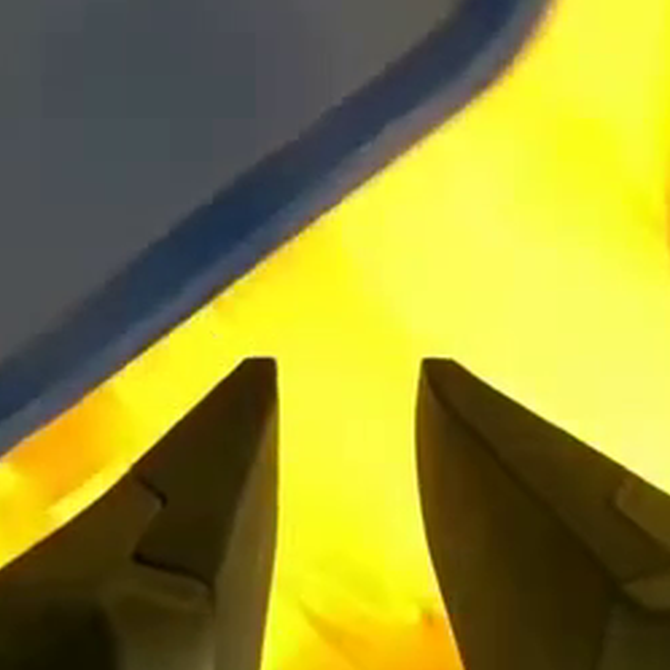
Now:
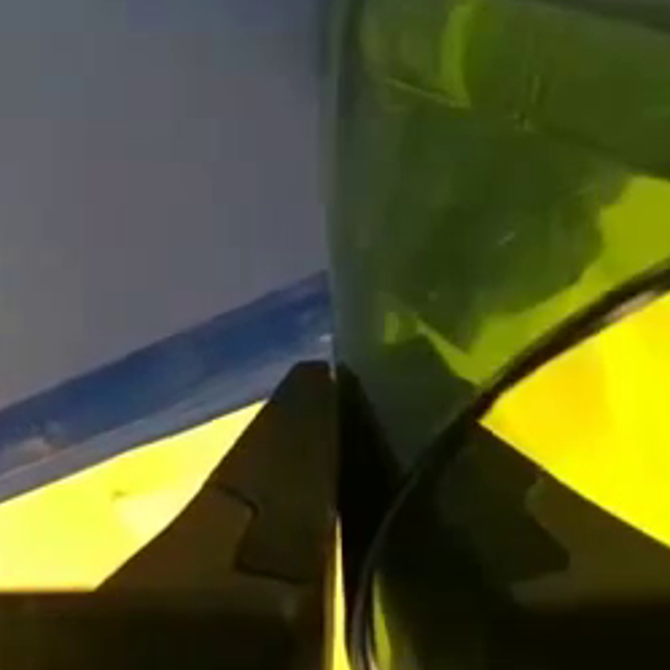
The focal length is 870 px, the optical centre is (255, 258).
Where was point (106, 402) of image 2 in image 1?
[9, 395]
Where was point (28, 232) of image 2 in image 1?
out of view
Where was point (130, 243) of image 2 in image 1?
[0, 242]
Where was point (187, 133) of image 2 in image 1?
[25, 129]
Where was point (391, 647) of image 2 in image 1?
on the gripper
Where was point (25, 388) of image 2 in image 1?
out of view
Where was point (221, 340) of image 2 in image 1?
[99, 311]
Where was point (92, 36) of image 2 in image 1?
out of view
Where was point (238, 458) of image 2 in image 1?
on the gripper
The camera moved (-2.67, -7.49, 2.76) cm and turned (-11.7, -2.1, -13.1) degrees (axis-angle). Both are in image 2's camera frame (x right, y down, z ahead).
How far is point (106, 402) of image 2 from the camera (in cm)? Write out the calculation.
In image 1: (9, 395)
Lens distortion: small
With the camera's turn undone = (9, 395) rotated by (11.7, 2.1, 13.1) degrees = (40, 163)
Disparity in y = 163 − 402 = -239 px
Pixels from centre = 163 − 258 = -95 px
Depth = (focal length × move down − pixels from centre × move ahead) / disparity = (870 × (-7.49) − (-95) × 2.76) / (-239) = (-6516.3 − (-262.2)) / (-239) = -6254.1 / (-239) = 26.2 cm
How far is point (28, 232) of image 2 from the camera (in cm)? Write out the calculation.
In image 1: out of view, so can't triangulate
Estimated depth ≈ 24.6 cm
